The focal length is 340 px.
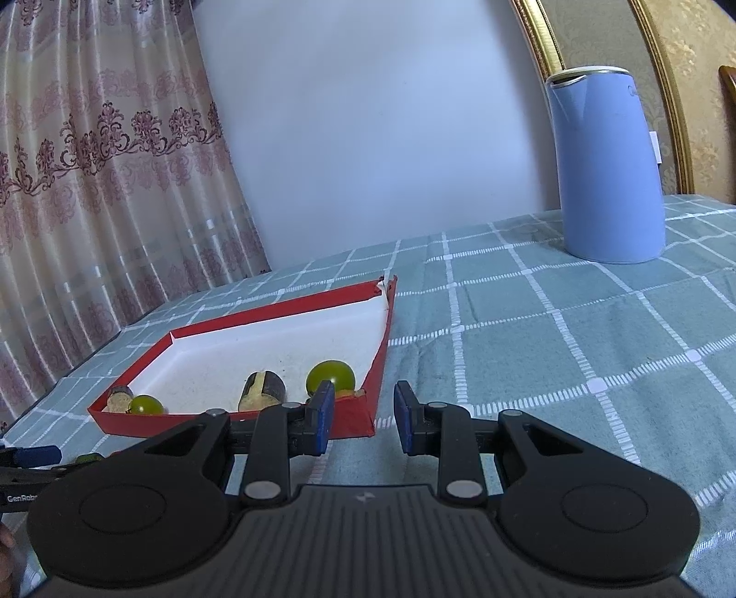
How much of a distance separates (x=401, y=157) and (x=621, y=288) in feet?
2.96

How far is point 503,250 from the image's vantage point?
44.8 cm

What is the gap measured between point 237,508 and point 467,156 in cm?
107.3

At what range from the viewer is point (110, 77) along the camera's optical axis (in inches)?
30.42

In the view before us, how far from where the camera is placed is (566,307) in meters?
0.28

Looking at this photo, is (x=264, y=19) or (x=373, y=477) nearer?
(x=373, y=477)

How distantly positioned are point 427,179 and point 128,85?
3.843 feet

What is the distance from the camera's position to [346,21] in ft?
2.84

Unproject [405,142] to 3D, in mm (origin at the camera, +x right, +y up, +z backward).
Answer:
(133, 524, -1002)

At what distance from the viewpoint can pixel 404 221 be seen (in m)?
1.13

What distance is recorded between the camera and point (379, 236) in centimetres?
119.4

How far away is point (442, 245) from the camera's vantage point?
1.809 ft

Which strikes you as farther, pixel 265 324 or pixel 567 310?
pixel 265 324

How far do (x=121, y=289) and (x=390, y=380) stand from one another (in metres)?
1.11

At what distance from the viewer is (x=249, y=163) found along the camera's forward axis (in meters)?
1.28

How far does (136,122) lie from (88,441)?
1.15 meters

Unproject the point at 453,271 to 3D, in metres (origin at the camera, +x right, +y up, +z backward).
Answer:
(0.114, 0.047, -0.431)

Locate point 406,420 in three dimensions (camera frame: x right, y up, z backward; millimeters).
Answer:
(13, -34, -101)

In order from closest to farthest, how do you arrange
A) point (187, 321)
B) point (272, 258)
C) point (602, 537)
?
point (602, 537)
point (187, 321)
point (272, 258)

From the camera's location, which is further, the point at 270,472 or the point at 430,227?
the point at 430,227

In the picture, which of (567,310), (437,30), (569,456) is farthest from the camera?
(437,30)

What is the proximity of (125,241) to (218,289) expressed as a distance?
55.8 centimetres

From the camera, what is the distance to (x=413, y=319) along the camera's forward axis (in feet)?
1.13
